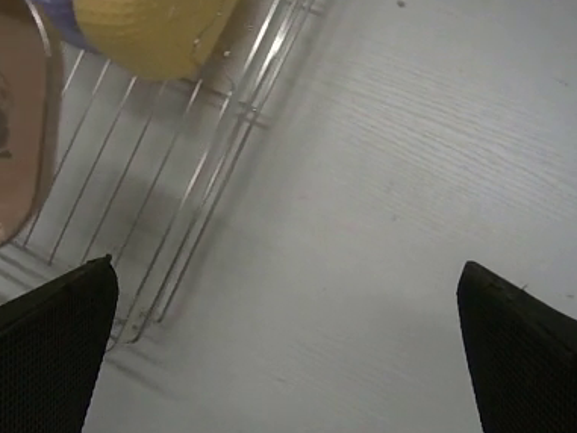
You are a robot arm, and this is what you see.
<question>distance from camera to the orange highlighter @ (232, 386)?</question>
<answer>This image doesn't seem to have an orange highlighter in it.</answer>
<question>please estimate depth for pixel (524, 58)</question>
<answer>Roughly 0.457 m from the viewpoint.</answer>
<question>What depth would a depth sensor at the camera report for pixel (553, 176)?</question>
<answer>Around 0.442 m.</answer>
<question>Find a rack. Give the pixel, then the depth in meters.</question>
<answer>(162, 256), 0.520 m</answer>
